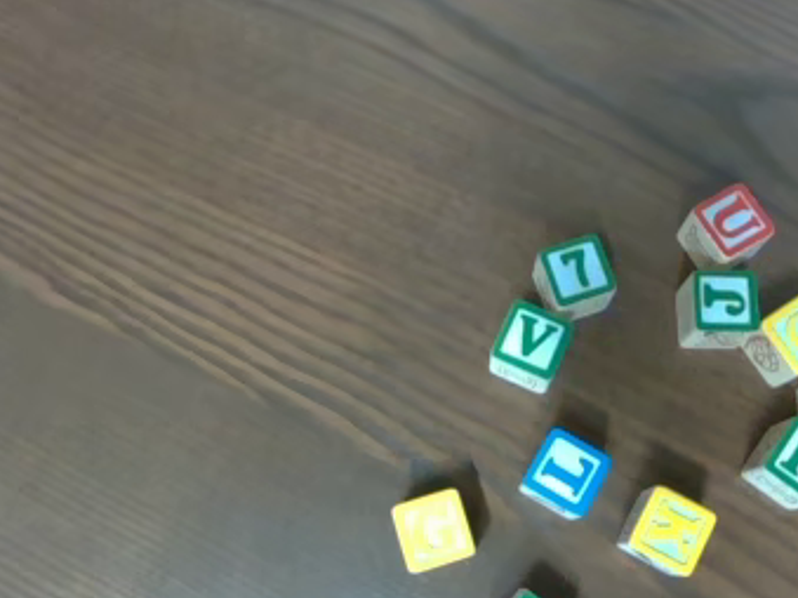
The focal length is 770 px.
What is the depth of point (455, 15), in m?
0.418
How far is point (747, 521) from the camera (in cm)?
36.3
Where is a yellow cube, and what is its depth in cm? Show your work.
Location: (431, 523)
Opposite edges: (401, 541), (468, 519)
Size in pixels = √((468 − 401)² + (541 − 519)²) = 71 px
Real size ≈ 3.0 cm
Depth = focal length × real size / size in pixels = 770 × 3.0 / 71 = 32.5 cm
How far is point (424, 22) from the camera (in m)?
0.416
